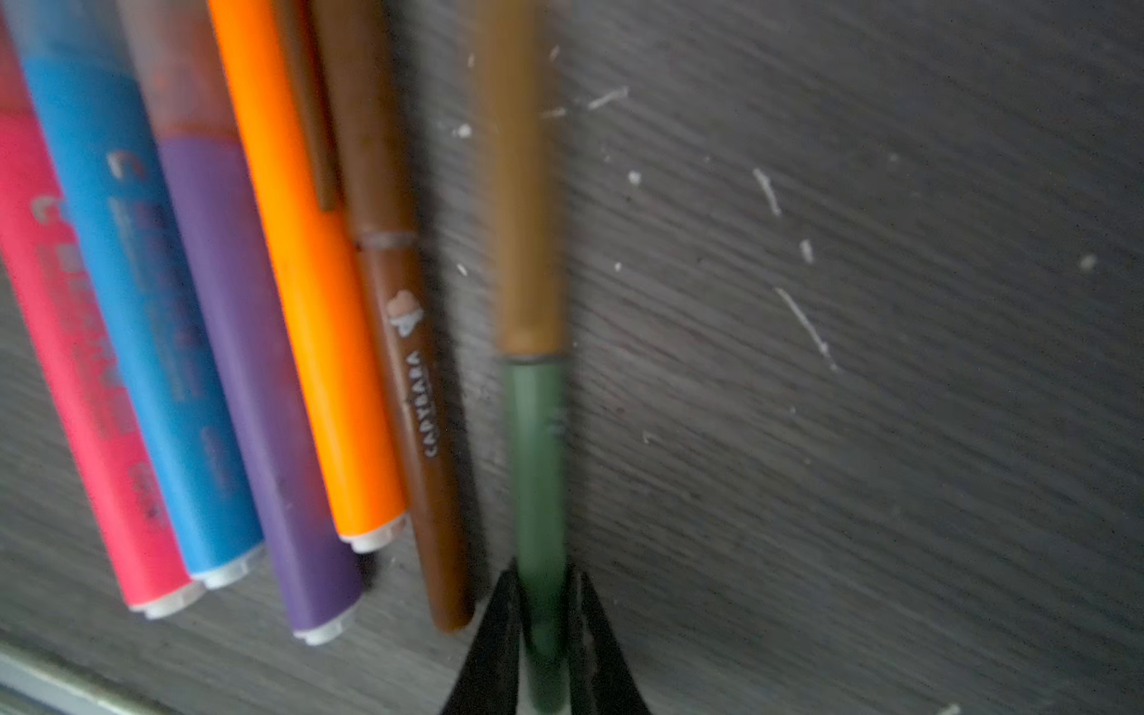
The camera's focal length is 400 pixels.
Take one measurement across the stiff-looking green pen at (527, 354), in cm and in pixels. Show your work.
True size ~ 1.3 cm
Opposite edges: (503, 356), (564, 351)
Size in the image = sqrt((564 - 503)**2 + (356 - 351)**2) = 61 px
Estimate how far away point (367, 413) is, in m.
0.079
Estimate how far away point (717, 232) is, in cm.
7.9
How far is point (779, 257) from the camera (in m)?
0.079
